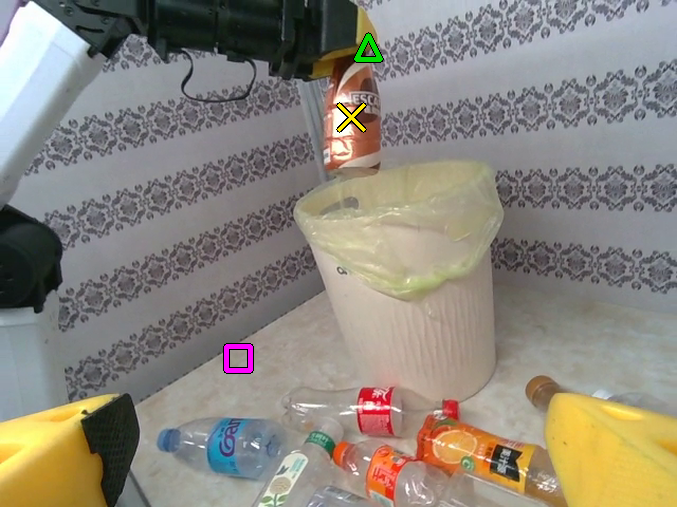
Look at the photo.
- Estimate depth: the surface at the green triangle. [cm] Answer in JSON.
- {"estimate_cm": 40.1}
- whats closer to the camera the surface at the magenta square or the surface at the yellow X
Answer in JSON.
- {"estimate": "surface at the yellow X"}
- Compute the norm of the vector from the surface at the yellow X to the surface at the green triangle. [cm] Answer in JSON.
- {"estimate_cm": 7.0}
